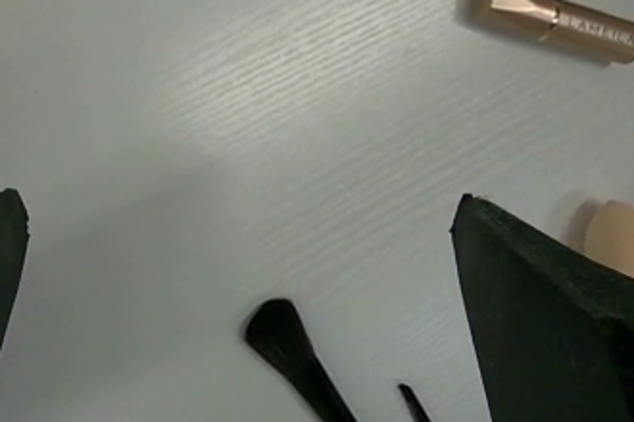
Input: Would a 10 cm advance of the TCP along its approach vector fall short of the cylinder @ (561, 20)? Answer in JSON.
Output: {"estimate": true}
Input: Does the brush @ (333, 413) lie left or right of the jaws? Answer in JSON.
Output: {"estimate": "right"}
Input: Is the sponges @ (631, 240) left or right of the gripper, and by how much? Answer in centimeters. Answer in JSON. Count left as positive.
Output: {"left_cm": -16.7}
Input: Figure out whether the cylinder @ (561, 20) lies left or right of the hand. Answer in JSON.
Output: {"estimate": "right"}
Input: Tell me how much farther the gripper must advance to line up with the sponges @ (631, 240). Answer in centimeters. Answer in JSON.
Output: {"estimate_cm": 8.9}
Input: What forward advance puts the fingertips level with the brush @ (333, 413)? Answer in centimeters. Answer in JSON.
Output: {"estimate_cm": 2.9}
